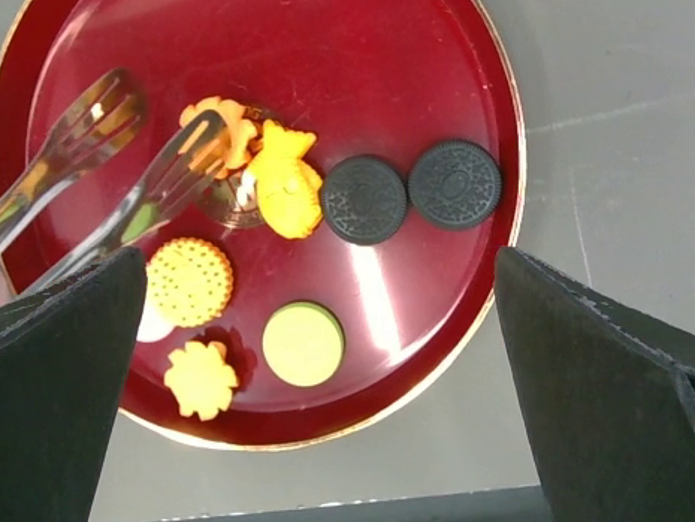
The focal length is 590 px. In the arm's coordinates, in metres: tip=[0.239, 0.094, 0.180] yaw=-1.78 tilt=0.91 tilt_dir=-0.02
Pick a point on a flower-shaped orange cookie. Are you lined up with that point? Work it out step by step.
Flower-shaped orange cookie: pixel (202, 380)
Spot straight below the gripper: (395, 225)
Offset right in the image: about -0.106 m
Offset up in the image: about -0.088 m
Image right, in the arm's axes = (cos(yaw), sin(yaw)) = (cos(-1.78), sin(-1.78)) = (-0.208, -0.978)
Image up, in the arm's axes = (-sin(yaw), cos(yaw)) = (0.978, -0.208)
Move = offset right * image right + offset up * image up = -0.106 * (-0.208, -0.978) + (-0.088) * (0.978, -0.208) = (-0.064, 0.122) m
Goal = tip + move = (0.239, 0.094) + (-0.064, 0.122) = (0.175, 0.216) m
Distance to move = sqrt((-0.064)^2 + 0.122^2) = 0.138 m
Lined up (within 0.02 m)? 0.138 >= 0.02, so no
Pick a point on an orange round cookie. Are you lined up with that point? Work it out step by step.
Orange round cookie: pixel (189, 272)
Spot straight below the gripper: (395, 225)
Offset right in the image: about -0.113 m
Offset up in the image: about -0.028 m
Image right, in the arm's axes = (cos(yaw), sin(yaw)) = (cos(-1.78), sin(-1.78)) = (-0.208, -0.978)
Image up, in the arm's axes = (-sin(yaw), cos(yaw)) = (0.978, -0.208)
Move = offset right * image right + offset up * image up = -0.113 * (-0.208, -0.978) + (-0.028) * (0.978, -0.208) = (-0.004, 0.116) m
Goal = tip + move = (0.239, 0.094) + (-0.004, 0.116) = (0.235, 0.210) m
Distance to move = sqrt((-0.004)^2 + 0.116^2) = 0.116 m
Lined up (within 0.02 m)? 0.116 >= 0.02, so no
